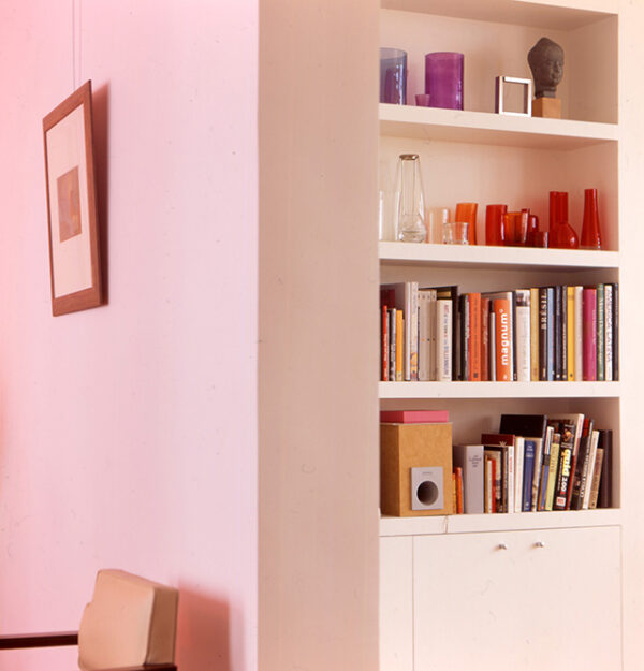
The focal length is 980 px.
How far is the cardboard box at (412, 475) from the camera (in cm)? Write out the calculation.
Edge pixels: (415, 423), (415, 516)
Real size ≈ 32.8 cm
Size in the image = 516 - 423 = 93 px
Distance = focal length × real size / size in the image = 980 × 32.8 / 93 = 345.6 cm
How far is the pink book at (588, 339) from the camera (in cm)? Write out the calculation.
Edge pixels: (590, 287), (589, 381)
Real size ≈ 35.4 cm
Size in the image = √((590 - 589)² + (381 - 287)²) = 94 px
Distance = focal length × real size / size in the image = 980 × 35.4 / 94 = 369.1 cm
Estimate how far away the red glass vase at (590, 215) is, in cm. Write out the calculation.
Edge pixels: (590, 188), (590, 249)
Real size ≈ 23.2 cm
Size in the image = 249 - 188 = 61 px
Distance = focal length × real size / size in the image = 980 × 23.2 / 61 = 372.7 cm
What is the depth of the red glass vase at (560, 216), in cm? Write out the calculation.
Edge pixels: (563, 191), (563, 248)
Real size ≈ 21.8 cm
Size in the image = 248 - 191 = 57 px
Distance = focal length × real size / size in the image = 980 × 21.8 / 57 = 374.8 cm
